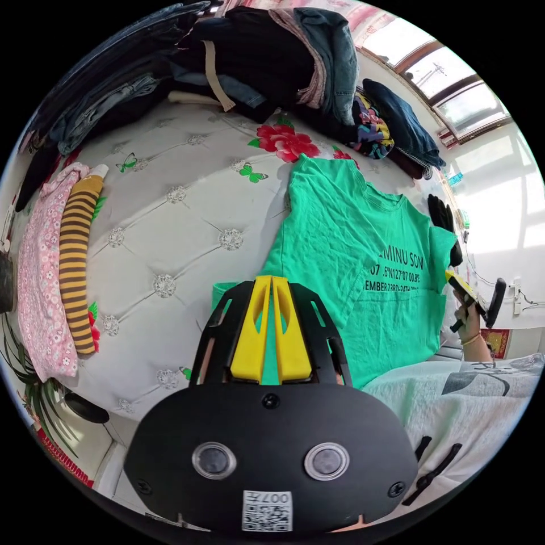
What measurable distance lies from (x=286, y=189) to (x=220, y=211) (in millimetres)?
129

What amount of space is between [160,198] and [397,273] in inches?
20.89

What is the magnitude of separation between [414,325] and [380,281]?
213 millimetres

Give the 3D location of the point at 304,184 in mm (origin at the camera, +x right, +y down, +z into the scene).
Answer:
(55, -169, 259)

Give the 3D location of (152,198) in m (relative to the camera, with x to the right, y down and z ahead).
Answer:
(-0.203, -0.131, 0.201)

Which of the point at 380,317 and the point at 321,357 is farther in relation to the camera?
the point at 380,317

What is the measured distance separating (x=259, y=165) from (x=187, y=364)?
364 millimetres

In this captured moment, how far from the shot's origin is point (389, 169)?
0.412m

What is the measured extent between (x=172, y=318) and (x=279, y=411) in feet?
0.711

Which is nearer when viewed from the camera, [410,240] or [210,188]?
[210,188]

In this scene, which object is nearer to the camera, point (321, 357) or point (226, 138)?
point (321, 357)

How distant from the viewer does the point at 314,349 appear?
6.9 cm

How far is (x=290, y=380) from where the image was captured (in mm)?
60

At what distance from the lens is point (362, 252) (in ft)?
0.928

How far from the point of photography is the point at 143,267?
193 mm

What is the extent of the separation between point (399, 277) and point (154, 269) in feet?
1.695

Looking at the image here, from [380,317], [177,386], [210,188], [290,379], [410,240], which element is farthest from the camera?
[410,240]

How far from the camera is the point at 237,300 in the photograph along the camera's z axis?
0.096 meters

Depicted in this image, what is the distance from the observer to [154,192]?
203 mm

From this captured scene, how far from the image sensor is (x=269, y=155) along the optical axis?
0.273 metres

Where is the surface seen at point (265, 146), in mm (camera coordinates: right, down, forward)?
(-19, -279, 273)

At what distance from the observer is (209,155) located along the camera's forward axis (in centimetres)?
23.7

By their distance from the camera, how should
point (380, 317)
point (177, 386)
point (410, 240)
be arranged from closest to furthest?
point (177, 386) < point (380, 317) < point (410, 240)
